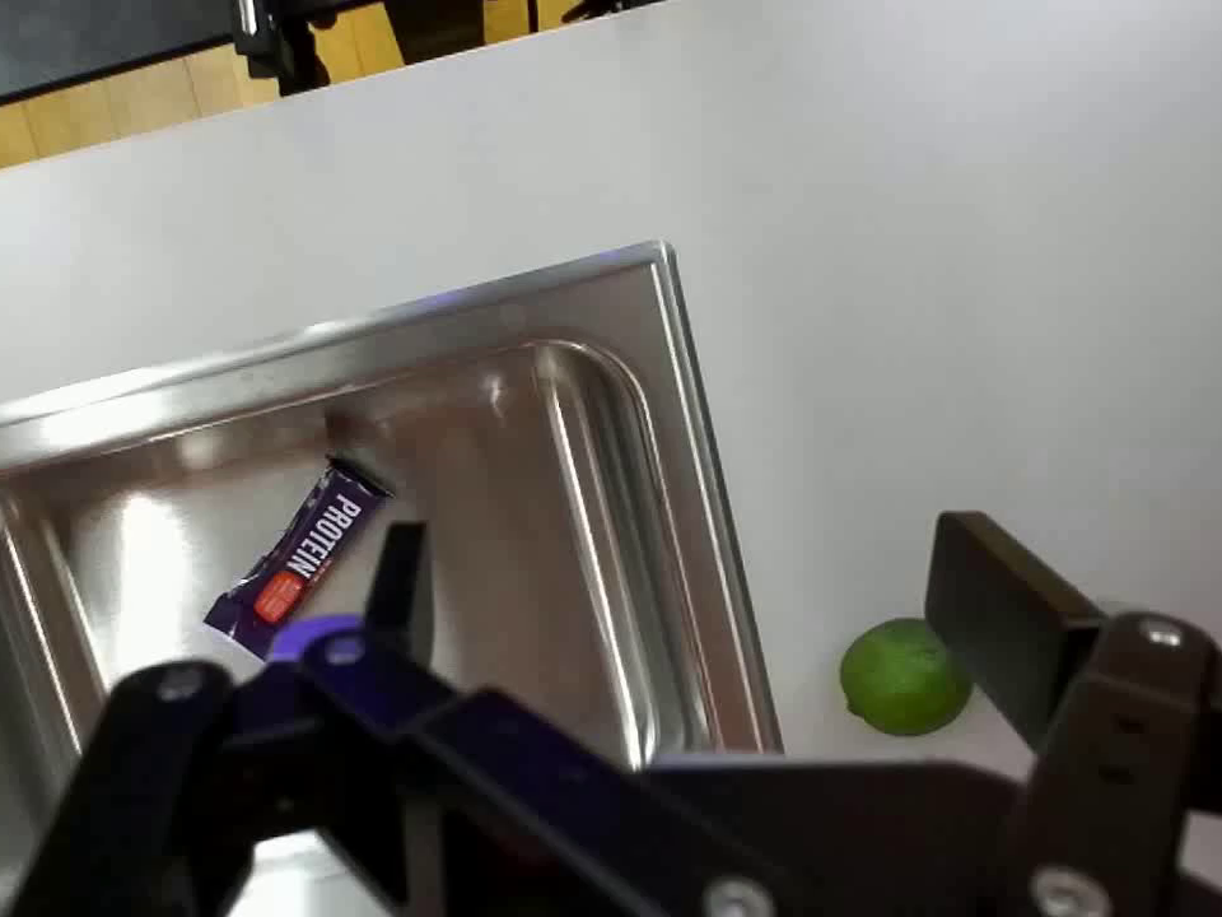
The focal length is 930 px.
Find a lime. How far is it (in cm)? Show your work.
Pixel: (891, 682)
Endpoints: (863, 633), (936, 730)
Apparent size = √((936 - 863)² + (730 - 633)²) = 121 px
Actual size ≈ 7.0 cm
Depth = focal length × actual size / apparent size = 930 × 7.0 / 121 = 53.8 cm
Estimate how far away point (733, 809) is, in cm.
9.1
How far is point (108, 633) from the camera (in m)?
0.595
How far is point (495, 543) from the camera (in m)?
0.600
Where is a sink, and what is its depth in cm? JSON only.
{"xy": [231, 385], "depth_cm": 46.0}
